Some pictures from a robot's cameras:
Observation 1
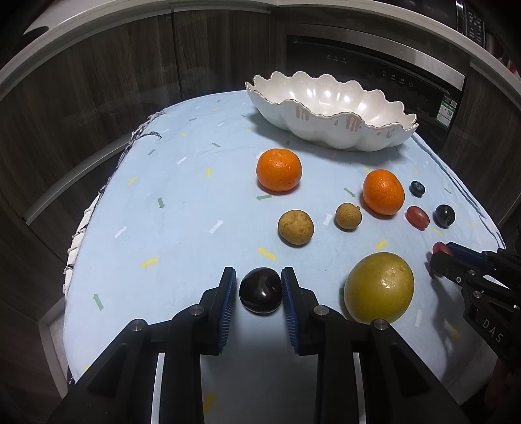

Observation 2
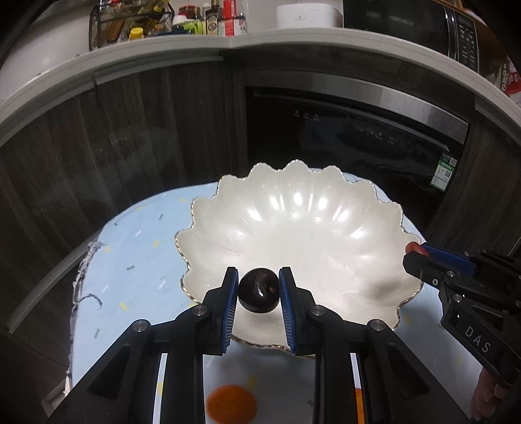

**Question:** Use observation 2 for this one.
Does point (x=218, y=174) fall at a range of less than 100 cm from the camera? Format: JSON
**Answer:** {"result": true}

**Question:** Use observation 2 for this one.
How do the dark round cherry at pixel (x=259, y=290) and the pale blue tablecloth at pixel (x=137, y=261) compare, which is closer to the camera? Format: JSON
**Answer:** {"result": "dark round cherry"}

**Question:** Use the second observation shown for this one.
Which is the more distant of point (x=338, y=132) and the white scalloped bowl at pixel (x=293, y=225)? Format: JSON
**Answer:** {"result": "point (x=338, y=132)"}

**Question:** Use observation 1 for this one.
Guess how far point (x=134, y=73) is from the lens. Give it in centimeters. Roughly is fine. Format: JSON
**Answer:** {"result_cm": 32}

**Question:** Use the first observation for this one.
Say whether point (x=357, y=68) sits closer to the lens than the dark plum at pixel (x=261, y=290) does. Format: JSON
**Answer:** {"result": false}

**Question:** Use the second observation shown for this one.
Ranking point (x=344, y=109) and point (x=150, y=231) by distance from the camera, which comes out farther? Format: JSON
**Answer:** {"result": "point (x=344, y=109)"}

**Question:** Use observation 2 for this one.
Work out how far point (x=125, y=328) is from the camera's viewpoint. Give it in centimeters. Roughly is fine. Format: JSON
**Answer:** {"result_cm": 18}

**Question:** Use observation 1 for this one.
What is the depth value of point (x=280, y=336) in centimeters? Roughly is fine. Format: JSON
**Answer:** {"result_cm": 11}

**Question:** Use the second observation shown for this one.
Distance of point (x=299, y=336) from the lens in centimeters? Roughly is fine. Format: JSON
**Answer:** {"result_cm": 6}

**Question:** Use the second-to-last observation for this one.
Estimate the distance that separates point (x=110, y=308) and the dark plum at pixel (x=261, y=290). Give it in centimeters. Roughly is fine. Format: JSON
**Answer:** {"result_cm": 12}

